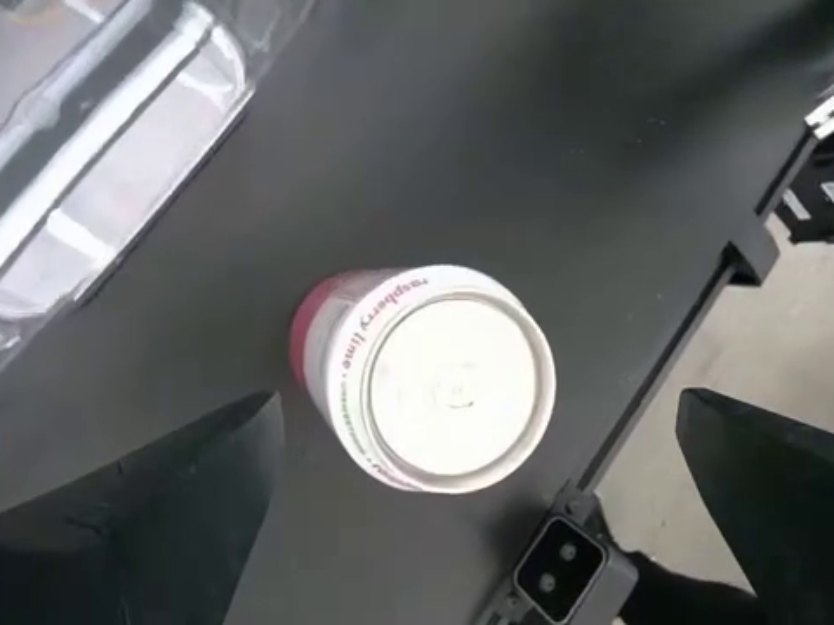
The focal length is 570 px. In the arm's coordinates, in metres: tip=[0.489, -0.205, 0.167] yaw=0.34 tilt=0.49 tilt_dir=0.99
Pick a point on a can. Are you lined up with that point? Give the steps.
Can: pixel (419, 348)
Where the gripper would land: (412, 387)
Gap right in the picture ≈ 0.002 m
Gap up in the picture ≈ 0.010 m
Picture right, in the arm's axes = (cos(yaw), sin(yaw)) = (cos(0.34), sin(0.34)) = (0.943, 0.333)
Picture up, in the arm's axes = (-sin(yaw), cos(yaw)) = (-0.333, 0.943)
Move = gap right × picture right + gap up × picture up = 0.002 × (0.943, 0.333) + 0.010 × (-0.333, 0.943) = (-0.001, 0.010) m
New position = tip + move = (0.489, -0.205) + (-0.001, 0.010) = (0.488, -0.195) m
Length of the move = √((-0.001)² + 0.010²) = 0.010 m
Lined up (within 0.02 m)? 0.010 < 0.02, so yes
